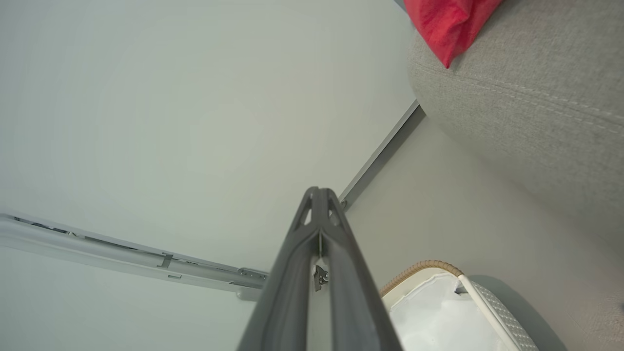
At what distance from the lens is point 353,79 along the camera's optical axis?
60.3 centimetres

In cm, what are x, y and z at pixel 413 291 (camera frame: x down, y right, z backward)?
(20.8, 18.0, -41.8)

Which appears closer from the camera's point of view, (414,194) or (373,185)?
(414,194)

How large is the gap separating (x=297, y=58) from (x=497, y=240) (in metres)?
0.560

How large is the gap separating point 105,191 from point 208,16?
0.537m

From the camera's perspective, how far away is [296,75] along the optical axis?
57.7 centimetres

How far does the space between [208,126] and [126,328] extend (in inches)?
20.98

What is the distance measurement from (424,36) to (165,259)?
915 mm

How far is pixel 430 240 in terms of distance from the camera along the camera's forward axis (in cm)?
54.8

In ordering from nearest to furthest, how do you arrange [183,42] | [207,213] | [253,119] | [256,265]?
[183,42]
[253,119]
[207,213]
[256,265]

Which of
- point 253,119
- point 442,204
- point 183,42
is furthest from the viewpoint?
point 253,119

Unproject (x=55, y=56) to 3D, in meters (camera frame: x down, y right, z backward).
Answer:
(-0.242, -0.524, -0.455)

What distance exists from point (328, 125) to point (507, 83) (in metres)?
0.484

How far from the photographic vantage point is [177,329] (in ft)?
1.997

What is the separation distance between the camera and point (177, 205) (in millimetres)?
708

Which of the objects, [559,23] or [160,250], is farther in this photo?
[160,250]

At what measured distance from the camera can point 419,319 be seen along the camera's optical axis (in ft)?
1.426

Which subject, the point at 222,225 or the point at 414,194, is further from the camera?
the point at 222,225

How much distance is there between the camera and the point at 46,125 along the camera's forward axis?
518 mm

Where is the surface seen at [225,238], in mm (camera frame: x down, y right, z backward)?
(218, -290, -807)

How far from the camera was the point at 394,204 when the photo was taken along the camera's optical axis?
0.686 meters

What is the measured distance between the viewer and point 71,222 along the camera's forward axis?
2.184 ft

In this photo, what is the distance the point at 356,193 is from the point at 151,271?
27.07 inches
